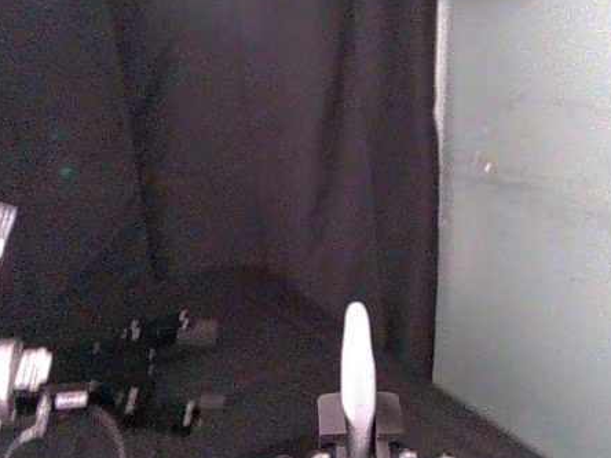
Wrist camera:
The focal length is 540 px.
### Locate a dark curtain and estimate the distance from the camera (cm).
(269,83), 87 centimeters

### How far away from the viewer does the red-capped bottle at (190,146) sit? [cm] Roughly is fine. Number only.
red-capped bottle not found

